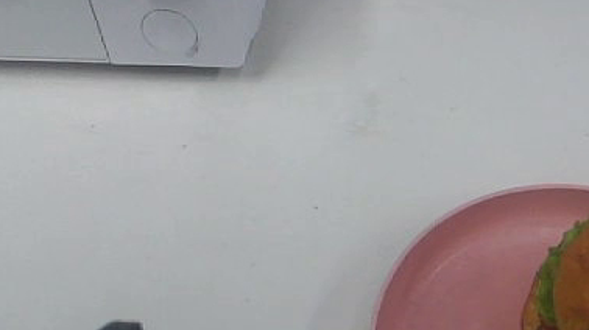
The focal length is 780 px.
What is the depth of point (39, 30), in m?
0.514
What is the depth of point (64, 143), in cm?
49.8
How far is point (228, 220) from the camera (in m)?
0.451
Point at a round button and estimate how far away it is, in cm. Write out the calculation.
Position in the image: (169, 31)
Edges: (144, 32), (197, 32)
Size in pixels = 197 - 144 = 53 px
Physical size ≈ 3.5 cm
Depth = focal length · physical size / size in pixels = 780 · 3.5 / 53 = 51.5 cm
